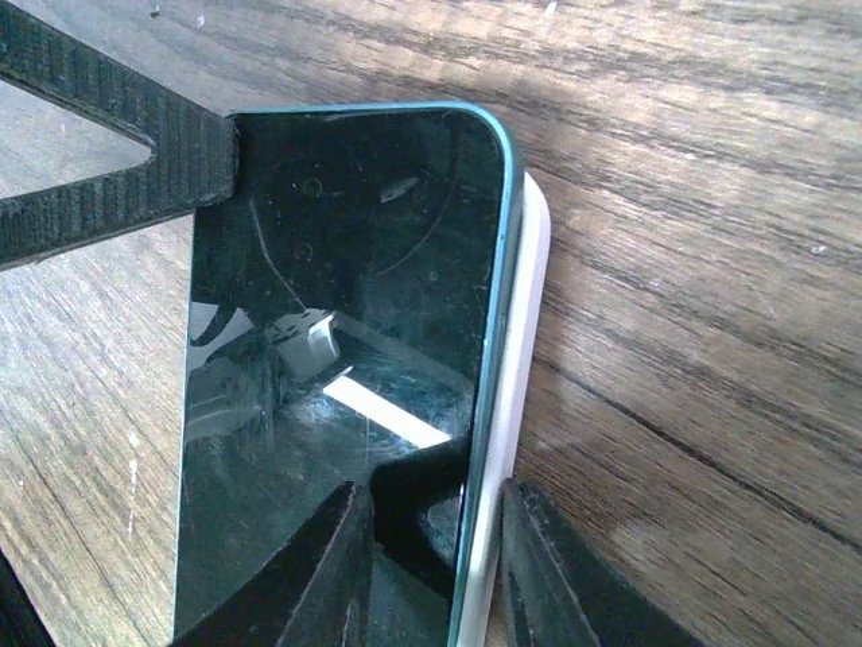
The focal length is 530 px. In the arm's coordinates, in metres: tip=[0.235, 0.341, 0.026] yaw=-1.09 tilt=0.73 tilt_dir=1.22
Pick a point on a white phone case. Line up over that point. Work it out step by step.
White phone case: pixel (520, 337)
Going straight down, the gripper lands at: (437, 513)
Error right in the picture ≈ 0.016 m
Error up in the picture ≈ 0.031 m
Picture right, in the arm's axes = (cos(yaw), sin(yaw)) = (cos(-1.09), sin(-1.09)) = (0.462, -0.887)
Picture up, in the arm's axes = (-sin(yaw), cos(yaw)) = (0.887, 0.462)
Move = error right × picture right + error up × picture up = 0.016 × (0.462, -0.887) + 0.031 × (0.887, 0.462) = (0.035, 0.000) m
Goal = tip + move = (0.235, 0.341) + (0.035, 0.000) = (0.270, 0.341) m
Distance to move = √(0.035² + 0.000²) = 0.035 m
Lined up to begin with (within 0.02 m)? 0.035 ≥ 0.02, so no
